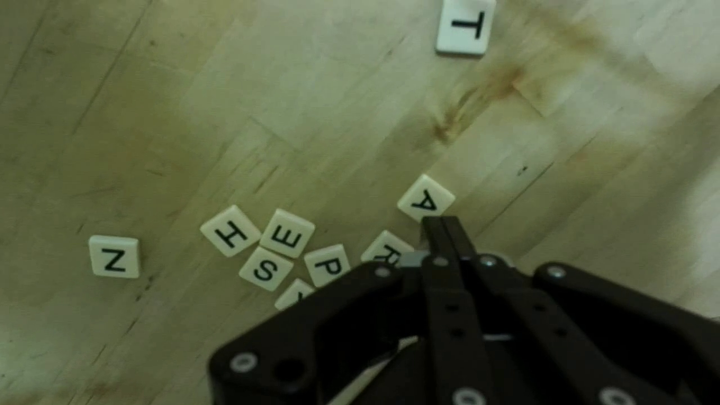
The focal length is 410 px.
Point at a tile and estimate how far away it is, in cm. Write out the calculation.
Location: (288, 231)
Endpoints: (268, 225), (306, 243)
Apparent size = √((306 − 268)² + (243 − 225)²) = 42 px
Physical size ≈ 1.9 cm
Depth = focal length × physical size / apparent size = 410 × 1.9 / 42 = 18.5 cm
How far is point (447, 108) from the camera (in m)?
0.16
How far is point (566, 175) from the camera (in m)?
0.18
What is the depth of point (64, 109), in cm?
15.0
